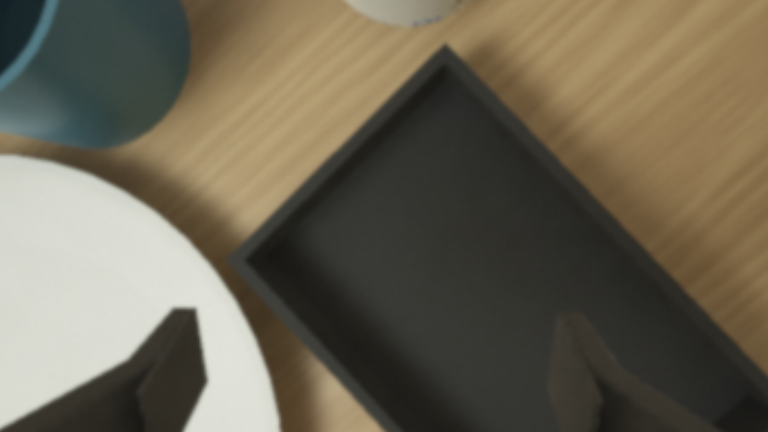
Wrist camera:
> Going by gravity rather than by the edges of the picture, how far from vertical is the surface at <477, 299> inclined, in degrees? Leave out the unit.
90
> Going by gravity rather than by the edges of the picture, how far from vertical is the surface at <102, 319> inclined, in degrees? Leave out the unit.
90
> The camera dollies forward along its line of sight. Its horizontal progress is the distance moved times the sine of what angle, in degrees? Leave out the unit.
7
